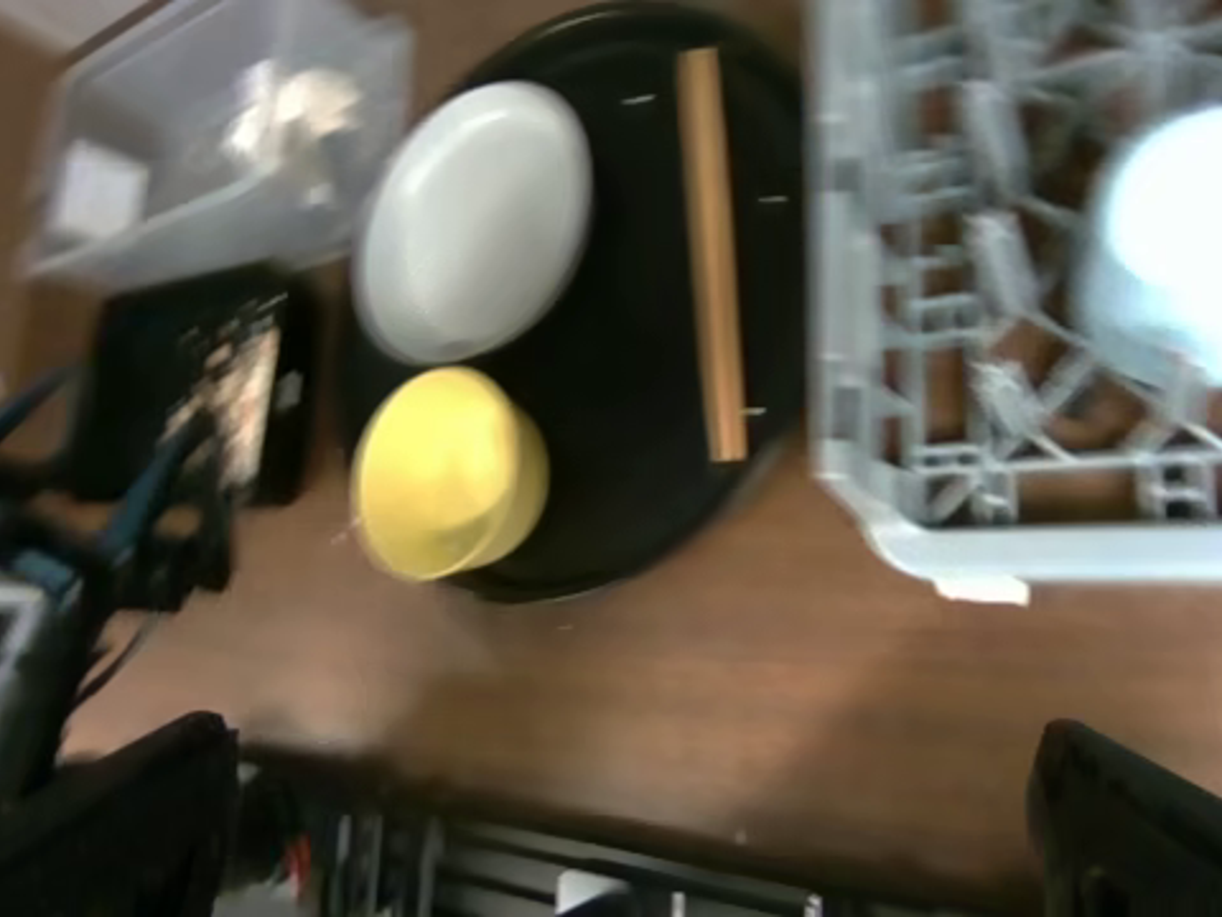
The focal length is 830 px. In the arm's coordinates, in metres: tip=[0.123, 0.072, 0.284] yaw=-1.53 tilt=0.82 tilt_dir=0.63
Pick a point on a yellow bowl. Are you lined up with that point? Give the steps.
Yellow bowl: pixel (451, 449)
Spot straight below the gripper: (994, 679)
Gap right in the image ≈ -0.300 m
Gap up in the image ≈ 0.131 m
Image right, in the arm's axes = (cos(yaw), sin(yaw)) = (cos(-1.53), sin(-1.53)) = (0.041, -0.999)
Image up, in the arm's axes = (-sin(yaw), cos(yaw)) = (0.999, 0.041)
Move = gap right × image right + gap up × image up = -0.300 × (0.041, -0.999) + 0.131 × (0.999, 0.041) = (0.119, 0.305) m
Goal = tip + move = (0.123, 0.072) + (0.119, 0.305) = (0.242, 0.377) m
Distance to move = √(0.119² + 0.305²) = 0.327 m
Lined up (within 0.02 m)? 0.327 ≥ 0.02, so no
